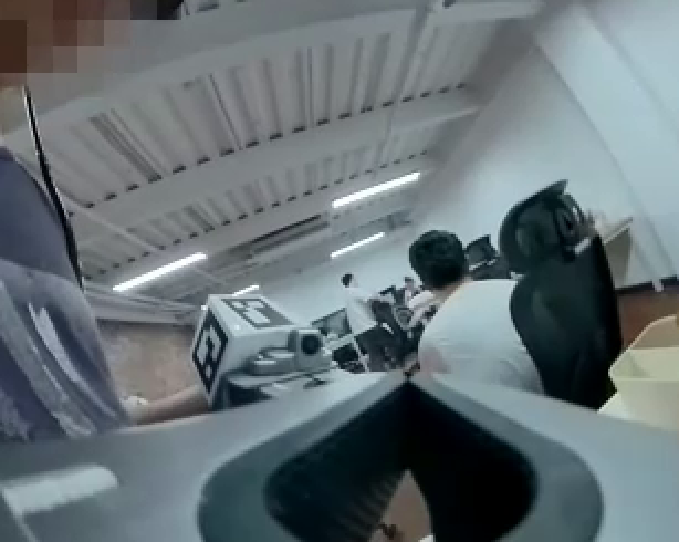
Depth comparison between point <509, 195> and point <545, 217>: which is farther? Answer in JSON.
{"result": "point <509, 195>"}
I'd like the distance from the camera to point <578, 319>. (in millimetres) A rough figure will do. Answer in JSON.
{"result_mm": 716}
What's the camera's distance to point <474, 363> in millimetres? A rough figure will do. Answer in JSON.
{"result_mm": 850}
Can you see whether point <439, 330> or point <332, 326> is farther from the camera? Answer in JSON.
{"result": "point <332, 326>"}
